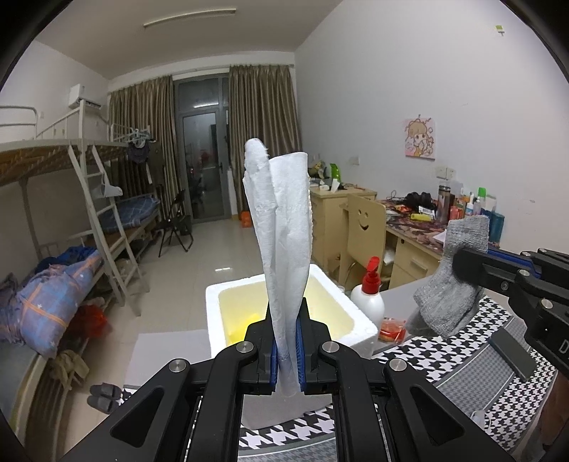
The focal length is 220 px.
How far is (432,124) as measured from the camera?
3.448 feet

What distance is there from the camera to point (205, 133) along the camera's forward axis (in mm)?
3170

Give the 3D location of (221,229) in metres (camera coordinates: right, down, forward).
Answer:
(-1.012, -0.281, 3.311)

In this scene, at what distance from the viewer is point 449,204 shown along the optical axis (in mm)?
984

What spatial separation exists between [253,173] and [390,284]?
3.837 feet

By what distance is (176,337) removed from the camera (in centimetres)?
40.6

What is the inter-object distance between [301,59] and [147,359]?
160.04 inches

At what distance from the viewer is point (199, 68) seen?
2506mm

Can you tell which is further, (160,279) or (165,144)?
(165,144)

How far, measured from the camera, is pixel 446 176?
1.08 m

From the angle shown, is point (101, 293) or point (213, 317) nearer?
point (213, 317)

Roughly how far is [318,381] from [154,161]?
348.5 cm

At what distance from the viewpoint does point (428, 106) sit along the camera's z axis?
102.3 centimetres

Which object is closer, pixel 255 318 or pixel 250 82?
pixel 255 318

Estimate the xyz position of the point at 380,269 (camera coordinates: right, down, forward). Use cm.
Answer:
(51.4, 12.3, 111.4)

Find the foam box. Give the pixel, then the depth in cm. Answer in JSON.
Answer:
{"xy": [359, 321], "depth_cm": 22.9}

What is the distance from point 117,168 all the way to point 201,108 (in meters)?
1.77

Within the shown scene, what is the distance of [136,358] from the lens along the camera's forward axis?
1.094 ft
